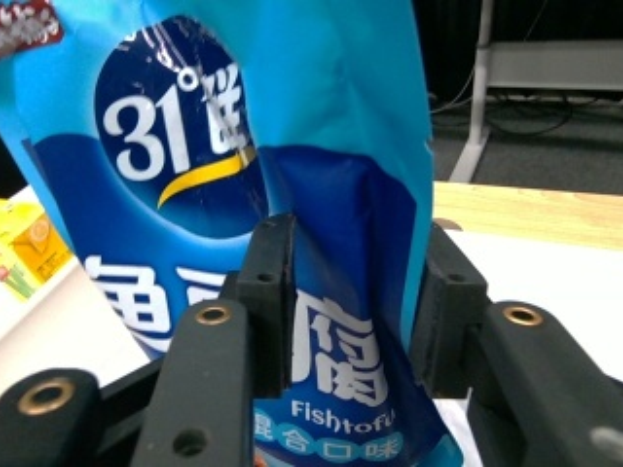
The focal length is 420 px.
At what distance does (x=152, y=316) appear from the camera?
0.146m

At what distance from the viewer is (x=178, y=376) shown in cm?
5.7

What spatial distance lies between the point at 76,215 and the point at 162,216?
1.28 inches

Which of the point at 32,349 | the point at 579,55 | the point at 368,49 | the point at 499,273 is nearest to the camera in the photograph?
the point at 368,49

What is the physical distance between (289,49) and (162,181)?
0.054 m

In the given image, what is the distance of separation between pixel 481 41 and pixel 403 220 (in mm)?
1518

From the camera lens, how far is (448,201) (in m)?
0.411

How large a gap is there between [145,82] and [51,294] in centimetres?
24.1

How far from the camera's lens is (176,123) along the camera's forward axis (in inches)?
3.87

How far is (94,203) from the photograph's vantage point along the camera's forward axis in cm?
12.4

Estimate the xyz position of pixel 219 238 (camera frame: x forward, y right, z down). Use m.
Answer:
(0.115, -0.025, 0.001)

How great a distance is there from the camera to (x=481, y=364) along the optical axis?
74mm

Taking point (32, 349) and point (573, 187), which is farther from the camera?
point (573, 187)

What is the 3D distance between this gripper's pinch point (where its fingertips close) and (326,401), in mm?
40

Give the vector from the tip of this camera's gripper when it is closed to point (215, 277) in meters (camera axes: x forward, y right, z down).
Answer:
(0.011, -0.036, 0.006)

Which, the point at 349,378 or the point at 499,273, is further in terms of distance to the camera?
the point at 499,273

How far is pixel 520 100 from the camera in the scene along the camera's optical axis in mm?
1801

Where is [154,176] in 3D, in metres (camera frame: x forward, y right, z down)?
(0.110, -0.041, -0.015)

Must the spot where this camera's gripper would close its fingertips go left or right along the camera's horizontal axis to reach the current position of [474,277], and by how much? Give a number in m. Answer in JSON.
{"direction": "right", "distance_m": 0.022}

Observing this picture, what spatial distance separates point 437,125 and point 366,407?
72.06 inches

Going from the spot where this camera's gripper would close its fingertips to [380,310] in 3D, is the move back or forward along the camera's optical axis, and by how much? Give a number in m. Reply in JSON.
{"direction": "back", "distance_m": 0.021}

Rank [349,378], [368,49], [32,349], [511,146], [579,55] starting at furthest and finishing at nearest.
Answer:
1. [511,146]
2. [579,55]
3. [32,349]
4. [349,378]
5. [368,49]

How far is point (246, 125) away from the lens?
92mm

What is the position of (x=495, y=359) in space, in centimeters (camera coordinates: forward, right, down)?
(6.6, 2.8, 1.9)

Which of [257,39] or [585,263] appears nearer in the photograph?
[257,39]

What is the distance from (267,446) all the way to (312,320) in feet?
0.248

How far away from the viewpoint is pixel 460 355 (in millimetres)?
80
